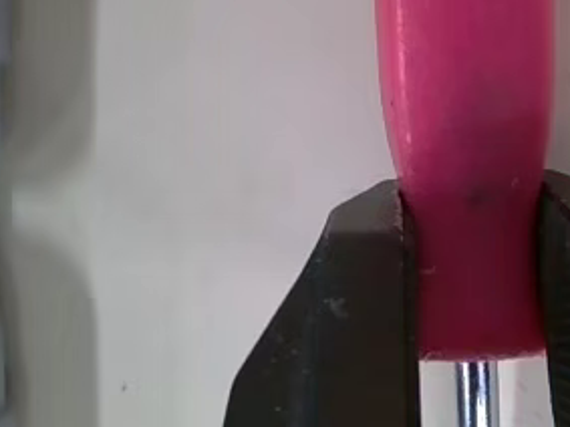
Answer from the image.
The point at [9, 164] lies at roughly 5.6in from the camera.
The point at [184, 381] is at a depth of 5.2in.
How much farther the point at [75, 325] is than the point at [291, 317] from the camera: 2.8in.
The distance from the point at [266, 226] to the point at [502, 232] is 1.6in.
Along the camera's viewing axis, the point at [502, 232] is 3.4in out.
